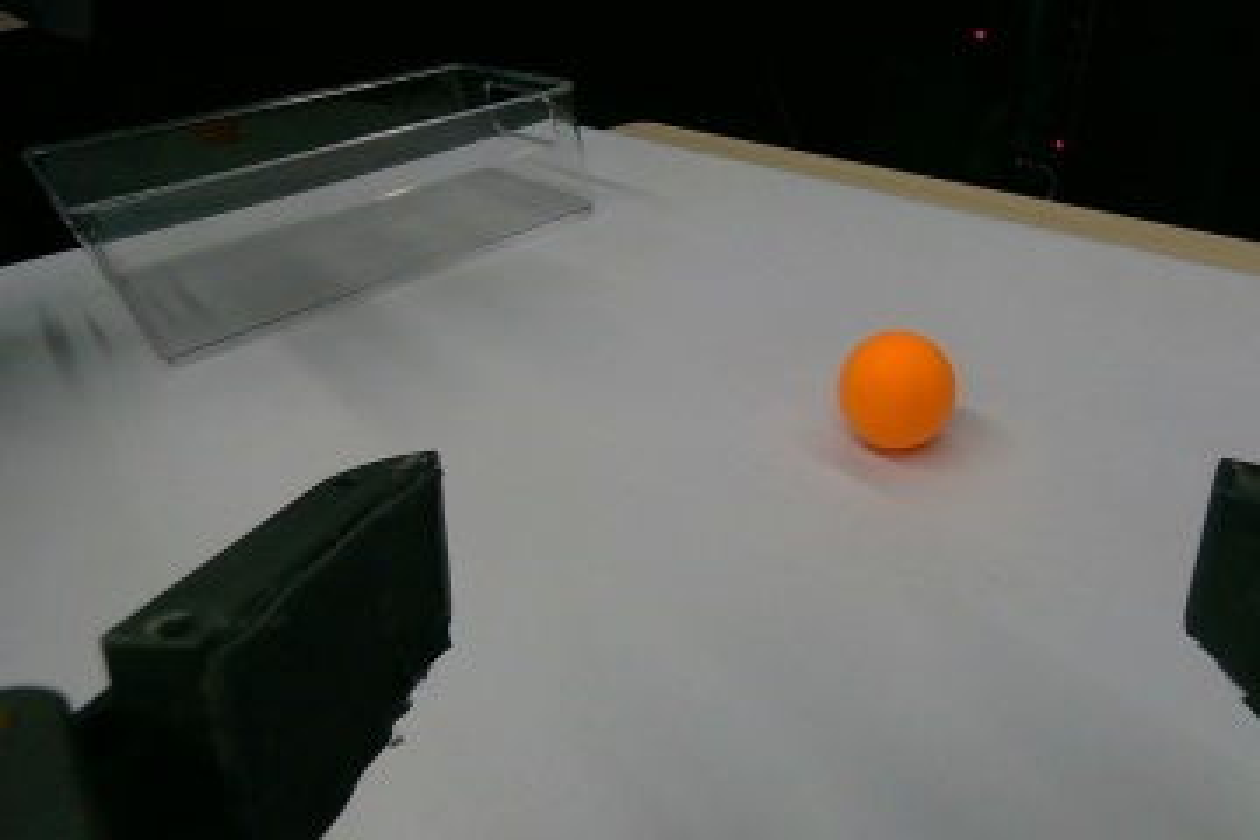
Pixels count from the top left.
### Find the tray. Give the pixel, then the depth in metres.
(316, 194), 0.37 metres

### Is a ball in the frame? (Y/N)
Y

